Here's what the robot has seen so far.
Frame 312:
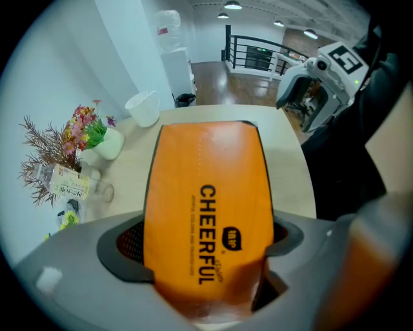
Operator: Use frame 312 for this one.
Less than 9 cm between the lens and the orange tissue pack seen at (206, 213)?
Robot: Yes.
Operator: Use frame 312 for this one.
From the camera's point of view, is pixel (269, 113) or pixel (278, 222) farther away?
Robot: Pixel (269, 113).
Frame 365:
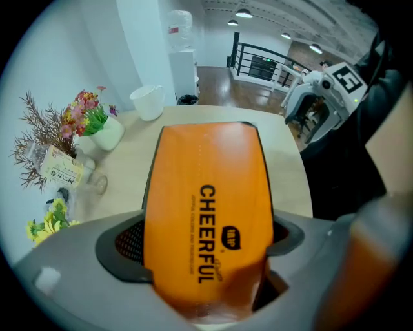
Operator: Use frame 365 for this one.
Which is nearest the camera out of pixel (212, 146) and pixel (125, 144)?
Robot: Pixel (212, 146).
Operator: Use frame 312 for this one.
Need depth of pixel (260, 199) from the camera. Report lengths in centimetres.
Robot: 7.4 cm.
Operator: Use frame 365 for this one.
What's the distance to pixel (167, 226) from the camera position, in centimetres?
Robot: 6.6 cm.
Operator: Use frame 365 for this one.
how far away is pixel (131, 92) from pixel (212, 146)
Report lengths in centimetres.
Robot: 82.7 cm.
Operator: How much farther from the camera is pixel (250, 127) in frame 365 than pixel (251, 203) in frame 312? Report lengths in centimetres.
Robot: 3.2 cm.
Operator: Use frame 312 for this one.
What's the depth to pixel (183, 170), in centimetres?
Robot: 8.3 cm.
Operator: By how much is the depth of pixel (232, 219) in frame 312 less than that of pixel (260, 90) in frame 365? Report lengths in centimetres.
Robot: 176.8 cm.
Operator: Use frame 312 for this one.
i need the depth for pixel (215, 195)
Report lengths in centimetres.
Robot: 7.3 cm.
